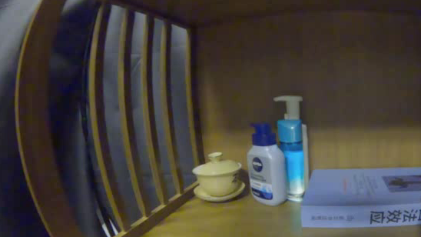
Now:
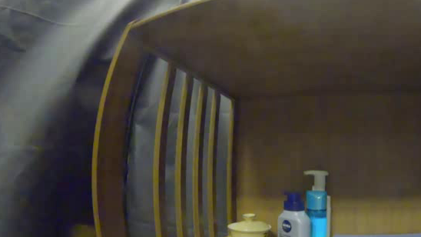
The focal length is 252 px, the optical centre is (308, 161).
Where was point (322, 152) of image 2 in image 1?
[294, 76]
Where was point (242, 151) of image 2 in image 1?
[202, 83]
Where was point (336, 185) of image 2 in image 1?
[312, 111]
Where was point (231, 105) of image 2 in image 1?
[187, 34]
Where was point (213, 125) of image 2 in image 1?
[163, 61]
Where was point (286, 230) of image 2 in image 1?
[258, 169]
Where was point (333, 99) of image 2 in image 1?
[304, 17]
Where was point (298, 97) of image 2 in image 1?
[263, 17]
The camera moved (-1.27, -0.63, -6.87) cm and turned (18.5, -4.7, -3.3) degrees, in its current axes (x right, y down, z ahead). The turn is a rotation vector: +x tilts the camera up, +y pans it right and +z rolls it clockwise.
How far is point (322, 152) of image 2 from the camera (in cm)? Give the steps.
In image 1: (294, 76)
Lens distortion: too large to triangulate
Estimated depth ≈ 53.7 cm
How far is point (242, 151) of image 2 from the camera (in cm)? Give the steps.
In image 1: (202, 83)
Lens distortion: too large to triangulate
Estimated depth ≈ 56.4 cm
